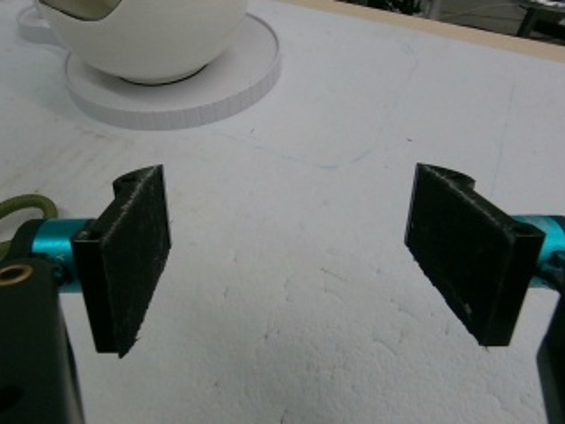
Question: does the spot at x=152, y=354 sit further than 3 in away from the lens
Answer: Yes

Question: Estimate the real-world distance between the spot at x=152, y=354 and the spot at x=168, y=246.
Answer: About 2.5 in

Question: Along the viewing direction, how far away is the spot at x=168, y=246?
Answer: About 4.6 in

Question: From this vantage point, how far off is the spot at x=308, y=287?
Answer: About 7.0 in

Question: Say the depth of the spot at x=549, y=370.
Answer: About 2.9 in

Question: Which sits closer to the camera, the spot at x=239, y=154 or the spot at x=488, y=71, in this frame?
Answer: The spot at x=239, y=154

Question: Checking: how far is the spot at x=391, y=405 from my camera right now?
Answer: About 5.8 in

